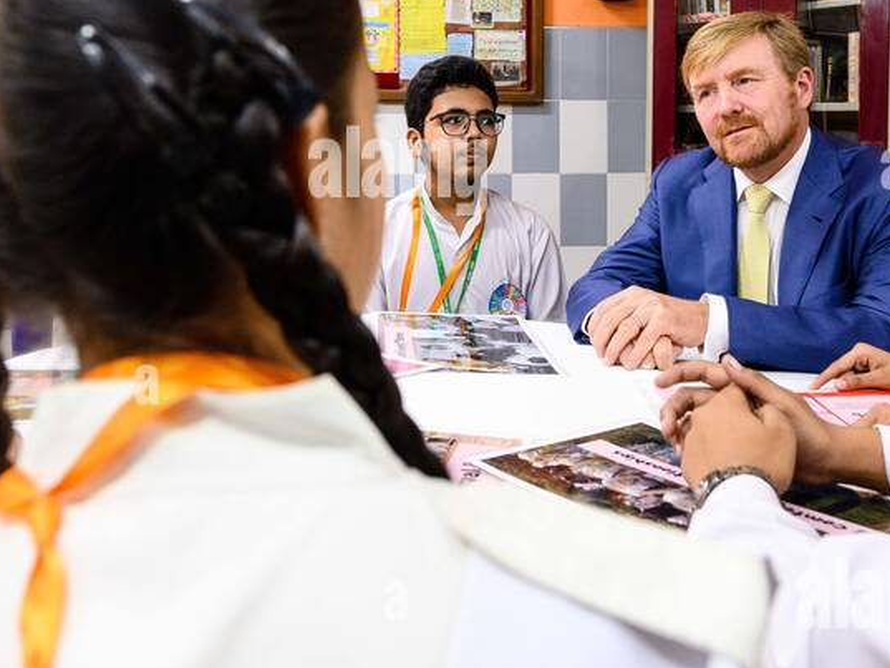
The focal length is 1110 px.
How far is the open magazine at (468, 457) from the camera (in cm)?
137.5
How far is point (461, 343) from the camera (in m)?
2.18
